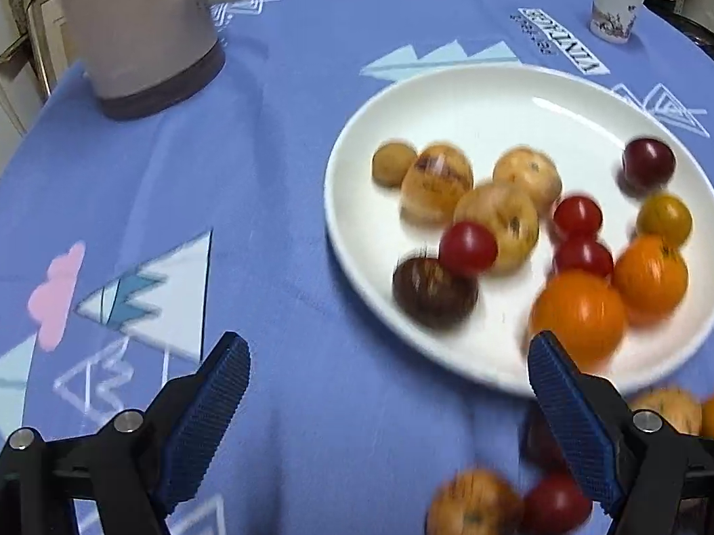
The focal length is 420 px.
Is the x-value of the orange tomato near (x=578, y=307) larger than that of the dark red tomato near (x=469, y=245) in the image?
Yes

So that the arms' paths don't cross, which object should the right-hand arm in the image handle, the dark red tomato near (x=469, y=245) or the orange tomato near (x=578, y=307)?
The orange tomato

